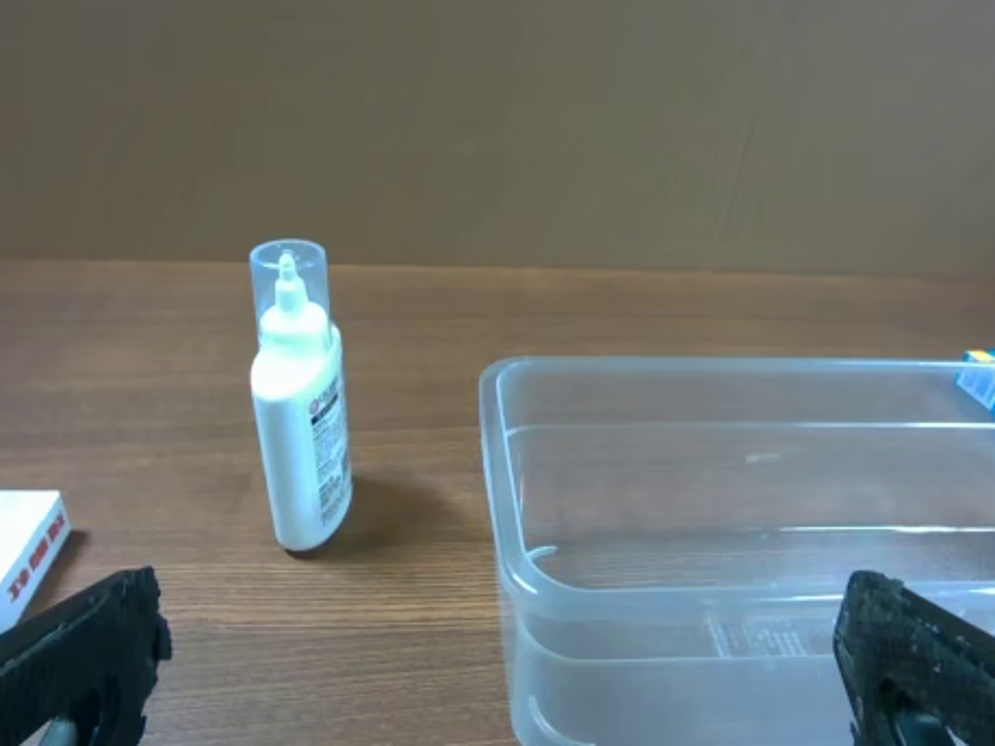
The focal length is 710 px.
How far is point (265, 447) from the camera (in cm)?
29.8
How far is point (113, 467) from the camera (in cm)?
37.4
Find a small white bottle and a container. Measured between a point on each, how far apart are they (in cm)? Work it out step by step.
Small white bottle: at (298, 365), depth ≈ 28.6 cm
Container: at (712, 482), depth ≈ 33.7 cm
Difference across the image ≈ 19.2 cm
Depth difference = 33.7 − 28.6 = 5.1 cm
Distance = √(difference across the image² + depth difference²) = √(19.2² + 5.1²) = 19.9 cm
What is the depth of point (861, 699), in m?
0.089
